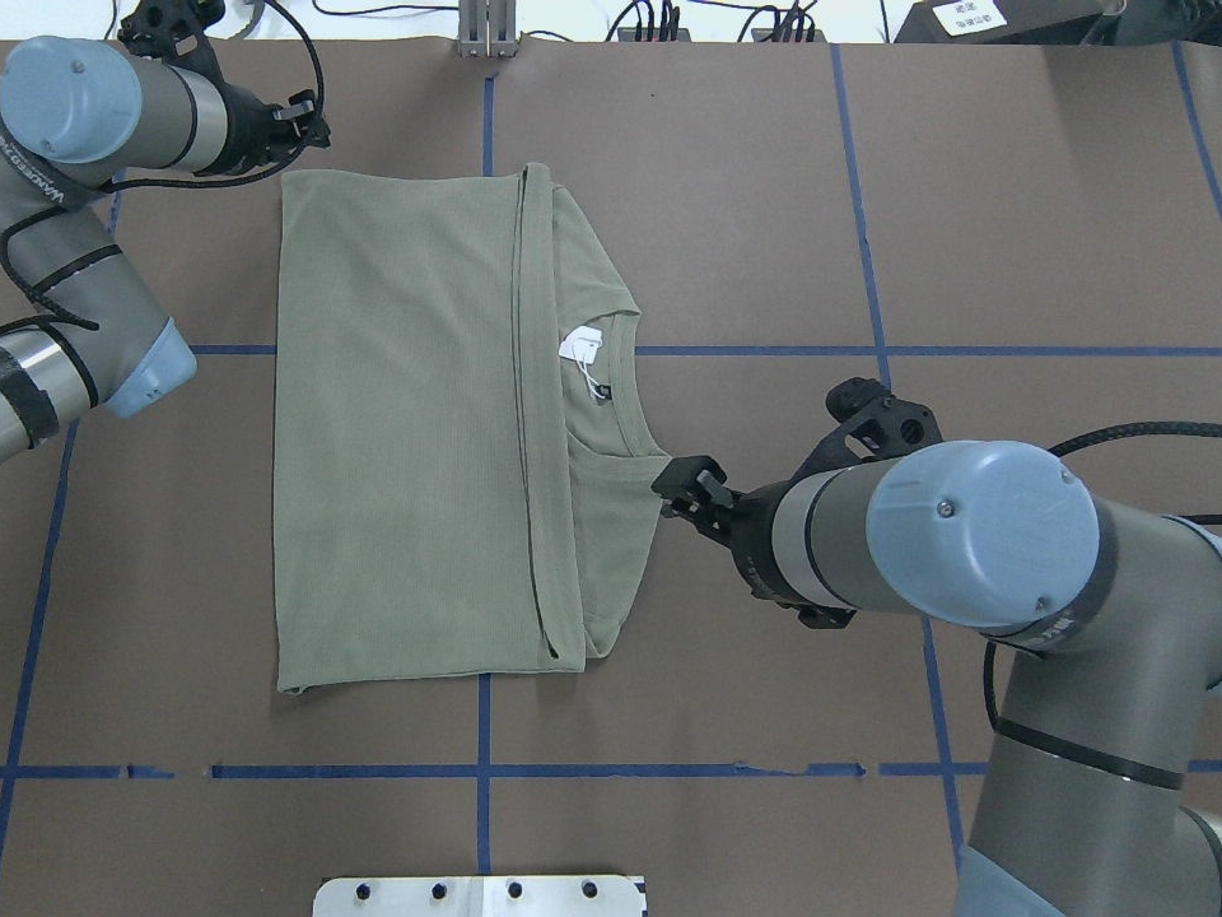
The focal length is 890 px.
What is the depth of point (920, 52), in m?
1.04
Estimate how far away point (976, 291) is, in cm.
93.1
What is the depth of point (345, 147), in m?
0.98
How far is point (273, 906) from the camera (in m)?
0.72
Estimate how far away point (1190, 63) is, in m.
1.03
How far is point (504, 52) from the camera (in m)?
1.02
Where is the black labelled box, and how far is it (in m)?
(955, 22), 1.100 m
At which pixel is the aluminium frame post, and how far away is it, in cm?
(486, 28), 99.1 cm
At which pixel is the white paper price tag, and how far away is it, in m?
(582, 345), 0.897 m
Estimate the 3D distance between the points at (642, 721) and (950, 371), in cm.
47.1
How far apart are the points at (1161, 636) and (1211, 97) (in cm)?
96.6
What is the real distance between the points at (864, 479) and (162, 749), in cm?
62.4
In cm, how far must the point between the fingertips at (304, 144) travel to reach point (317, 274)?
12.5
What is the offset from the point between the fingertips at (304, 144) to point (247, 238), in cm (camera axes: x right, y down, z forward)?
-7.8, 7.3, 7.6
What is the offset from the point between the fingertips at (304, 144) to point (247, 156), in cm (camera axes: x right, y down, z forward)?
-1.4, 5.9, -14.2
